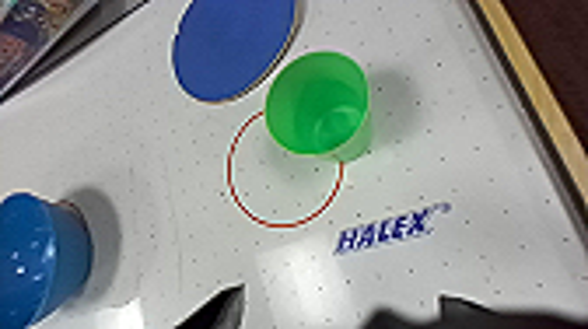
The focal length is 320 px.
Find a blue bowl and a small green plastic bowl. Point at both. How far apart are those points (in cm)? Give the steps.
Blue bowl: pixel (57, 253), depth ~ 31.2 cm
Small green plastic bowl: pixel (316, 99), depth ~ 24.7 cm
Difference across the image ~ 28.7 cm
Depth difference = 31.2 - 24.7 = 6.5 cm
Straight-line distance = sqrt(difference across the image**2 + depth difference**2) = sqrt(28.7**2 + 6.5**2) = 29.4 cm
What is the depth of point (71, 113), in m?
0.419
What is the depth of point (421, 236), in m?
0.223
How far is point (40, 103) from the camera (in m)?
0.451
